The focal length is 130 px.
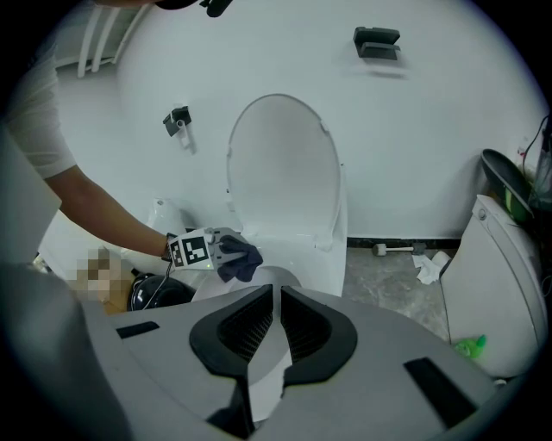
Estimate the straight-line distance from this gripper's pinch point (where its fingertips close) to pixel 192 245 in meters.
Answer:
0.199

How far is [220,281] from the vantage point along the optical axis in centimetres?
32.8

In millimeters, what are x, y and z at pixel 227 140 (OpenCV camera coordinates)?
(-294, -464, 640)

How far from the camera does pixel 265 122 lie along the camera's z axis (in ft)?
0.986

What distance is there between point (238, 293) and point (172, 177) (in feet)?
4.486

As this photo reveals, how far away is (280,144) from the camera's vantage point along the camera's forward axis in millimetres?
314

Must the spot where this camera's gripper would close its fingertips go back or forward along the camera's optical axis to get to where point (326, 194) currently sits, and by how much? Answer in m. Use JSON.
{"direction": "forward", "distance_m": 0.220}

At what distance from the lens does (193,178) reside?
890 mm

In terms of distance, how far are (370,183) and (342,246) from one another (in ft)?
1.356

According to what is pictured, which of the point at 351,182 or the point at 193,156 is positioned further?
the point at 193,156

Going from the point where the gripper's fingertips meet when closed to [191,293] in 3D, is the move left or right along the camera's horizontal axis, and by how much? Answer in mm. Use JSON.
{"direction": "left", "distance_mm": 428}

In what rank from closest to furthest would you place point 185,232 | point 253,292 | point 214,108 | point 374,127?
point 253,292, point 374,127, point 214,108, point 185,232

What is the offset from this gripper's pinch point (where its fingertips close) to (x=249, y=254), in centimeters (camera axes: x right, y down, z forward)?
(-7.2, 3.4, 23.5)

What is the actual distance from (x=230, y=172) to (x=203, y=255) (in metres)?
0.288

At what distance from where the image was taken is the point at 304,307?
0.075 metres

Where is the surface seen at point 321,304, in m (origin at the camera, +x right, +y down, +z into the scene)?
(0.027, 0.053, 0.074)

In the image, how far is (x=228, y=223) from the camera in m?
1.068

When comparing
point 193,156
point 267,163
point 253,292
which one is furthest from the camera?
point 193,156

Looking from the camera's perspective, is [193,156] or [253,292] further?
[193,156]

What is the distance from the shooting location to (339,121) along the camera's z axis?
438mm

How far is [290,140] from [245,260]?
1.110ft

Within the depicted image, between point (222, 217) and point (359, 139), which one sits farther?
point (222, 217)

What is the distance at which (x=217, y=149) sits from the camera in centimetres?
68.9

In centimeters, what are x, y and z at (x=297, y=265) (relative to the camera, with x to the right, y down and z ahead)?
(4.8, 11.1, 32.1)

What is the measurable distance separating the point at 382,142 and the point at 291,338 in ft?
2.323

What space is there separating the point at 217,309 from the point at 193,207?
1309 mm

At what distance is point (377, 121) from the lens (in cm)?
38.0
